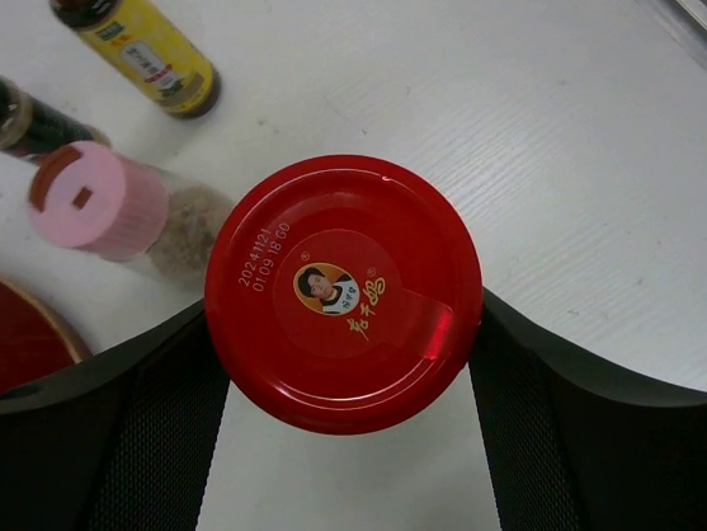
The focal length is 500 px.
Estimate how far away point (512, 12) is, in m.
0.309
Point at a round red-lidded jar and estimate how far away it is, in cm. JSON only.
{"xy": [345, 290], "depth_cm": 11.7}
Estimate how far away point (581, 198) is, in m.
0.280
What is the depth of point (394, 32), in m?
0.319
